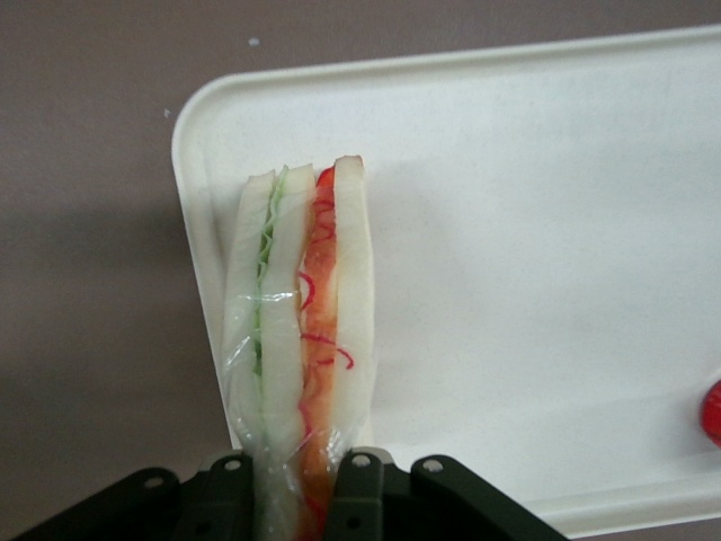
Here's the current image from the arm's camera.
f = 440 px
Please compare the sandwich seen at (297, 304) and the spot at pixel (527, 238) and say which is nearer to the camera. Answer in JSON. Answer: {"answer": "sandwich seen at (297, 304)"}
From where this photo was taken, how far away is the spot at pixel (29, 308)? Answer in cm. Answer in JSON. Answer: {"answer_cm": 21.7}
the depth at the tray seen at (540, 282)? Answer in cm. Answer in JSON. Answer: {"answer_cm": 23.2}
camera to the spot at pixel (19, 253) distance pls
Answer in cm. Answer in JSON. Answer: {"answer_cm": 21.2}
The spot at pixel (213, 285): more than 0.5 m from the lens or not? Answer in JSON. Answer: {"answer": false}
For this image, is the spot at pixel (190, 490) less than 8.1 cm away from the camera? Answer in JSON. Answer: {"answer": false}
